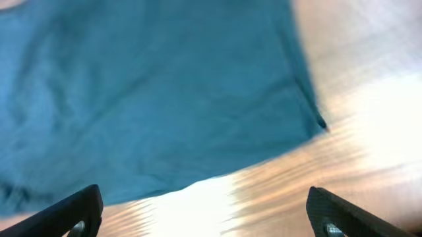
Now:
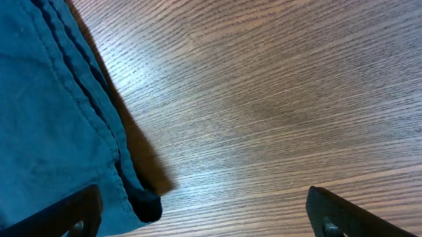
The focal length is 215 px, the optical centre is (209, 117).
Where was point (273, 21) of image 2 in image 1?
out of view
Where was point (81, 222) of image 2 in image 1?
on the gripper
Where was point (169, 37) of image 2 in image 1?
out of view
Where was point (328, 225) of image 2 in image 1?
on the gripper
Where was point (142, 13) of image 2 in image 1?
out of view
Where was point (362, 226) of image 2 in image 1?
on the gripper
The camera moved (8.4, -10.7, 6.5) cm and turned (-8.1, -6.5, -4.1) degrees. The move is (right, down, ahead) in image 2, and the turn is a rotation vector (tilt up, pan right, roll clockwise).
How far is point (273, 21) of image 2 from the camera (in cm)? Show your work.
Match in image 1: out of view, so can't triangulate
Depth by eye ≈ 12.4 cm
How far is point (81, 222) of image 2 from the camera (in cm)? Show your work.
Match in image 1: it moves with the camera, so can't triangulate
Depth by eye ≈ 7.9 cm
